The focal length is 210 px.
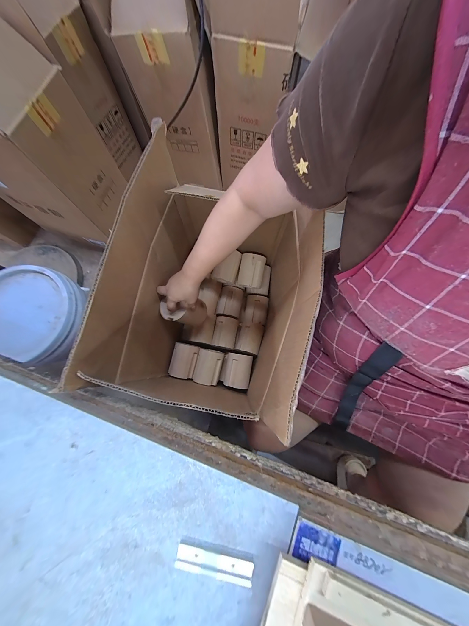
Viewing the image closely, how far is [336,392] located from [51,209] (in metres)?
1.067

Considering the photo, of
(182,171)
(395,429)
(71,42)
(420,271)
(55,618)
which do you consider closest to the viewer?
(420,271)

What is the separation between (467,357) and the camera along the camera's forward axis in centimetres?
17.3

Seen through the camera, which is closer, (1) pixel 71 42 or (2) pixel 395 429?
(2) pixel 395 429

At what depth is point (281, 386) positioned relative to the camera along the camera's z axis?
0.952 feet

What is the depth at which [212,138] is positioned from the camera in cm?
88.9

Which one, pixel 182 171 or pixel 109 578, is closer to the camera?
pixel 109 578

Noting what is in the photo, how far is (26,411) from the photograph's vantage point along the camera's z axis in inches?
9.82

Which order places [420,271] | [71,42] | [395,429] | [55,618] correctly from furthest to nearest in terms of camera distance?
[71,42] → [395,429] → [55,618] → [420,271]

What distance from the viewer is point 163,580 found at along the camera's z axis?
0.698 feet

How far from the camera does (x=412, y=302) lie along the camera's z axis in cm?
16.7

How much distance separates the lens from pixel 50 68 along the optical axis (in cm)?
54.6

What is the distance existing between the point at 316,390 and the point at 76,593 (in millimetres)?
375

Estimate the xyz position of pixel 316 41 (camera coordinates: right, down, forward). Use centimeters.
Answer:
(26.6, -87.9, 66.8)

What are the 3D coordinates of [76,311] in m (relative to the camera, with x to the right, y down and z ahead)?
(-0.477, -0.005, 0.622)

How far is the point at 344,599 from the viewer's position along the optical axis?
0.570 feet

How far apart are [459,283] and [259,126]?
36.14 inches

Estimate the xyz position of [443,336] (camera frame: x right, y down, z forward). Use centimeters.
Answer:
(17.2, 2.0, 17.0)

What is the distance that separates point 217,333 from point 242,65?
833 mm

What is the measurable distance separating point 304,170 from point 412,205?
103 millimetres

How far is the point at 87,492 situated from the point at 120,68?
1.213 meters

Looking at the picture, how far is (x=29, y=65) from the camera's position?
514 mm

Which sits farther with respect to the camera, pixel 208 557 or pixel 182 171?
pixel 182 171
